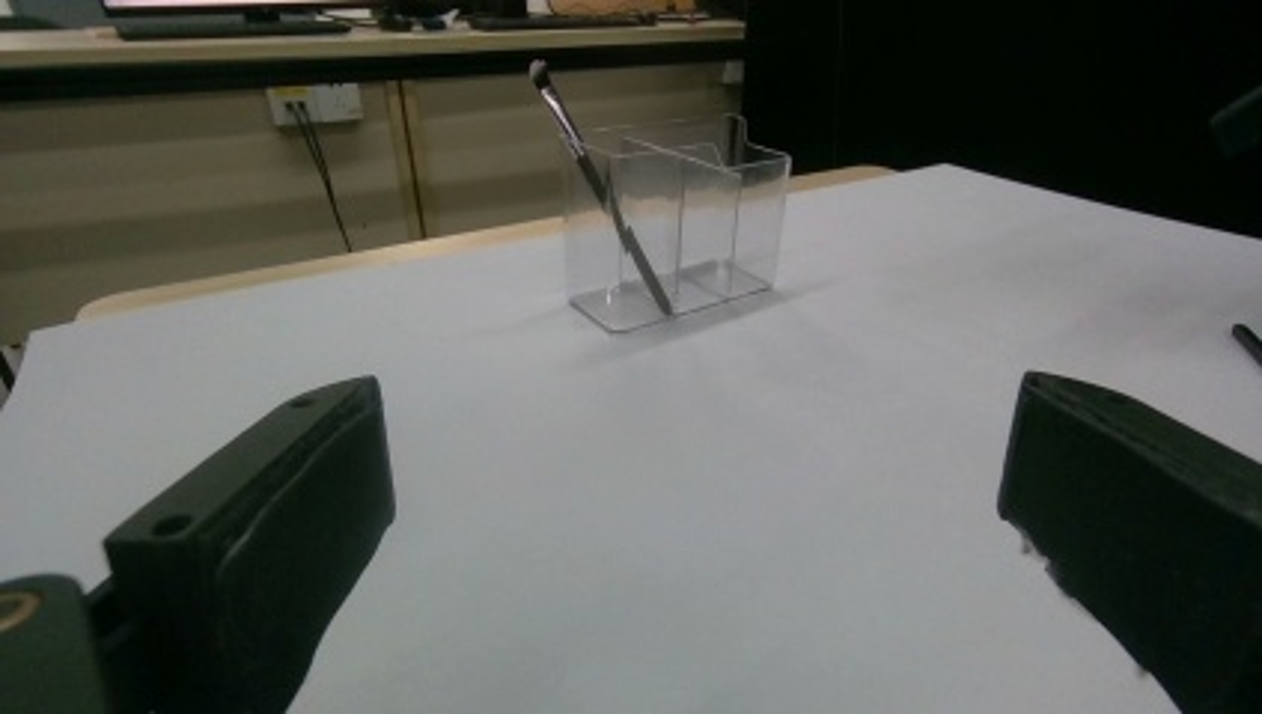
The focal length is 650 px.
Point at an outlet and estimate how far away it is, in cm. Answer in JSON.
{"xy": [331, 102], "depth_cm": 129.1}
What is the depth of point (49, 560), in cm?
22.2
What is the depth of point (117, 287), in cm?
123.7
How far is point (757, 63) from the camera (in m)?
1.398
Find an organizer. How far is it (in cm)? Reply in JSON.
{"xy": [694, 182], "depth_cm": 34.6}
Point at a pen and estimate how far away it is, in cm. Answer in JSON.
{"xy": [540, 78], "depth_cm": 34.0}
